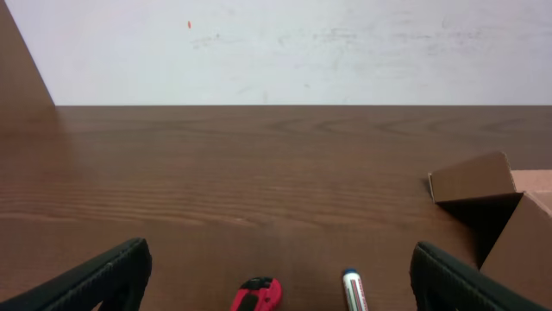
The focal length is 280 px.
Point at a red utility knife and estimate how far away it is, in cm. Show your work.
Location: (260, 293)
Opposite edges: (236, 294), (281, 294)
Size in the image = 281 - 236 = 45 px
Actual size ≈ 3.9 cm
Distance from the camera = focal length · actual size / size in the image = 280 · 3.9 / 45 = 24.3 cm
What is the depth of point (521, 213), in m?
0.22
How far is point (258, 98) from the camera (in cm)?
59.2
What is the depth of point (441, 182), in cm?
33.7
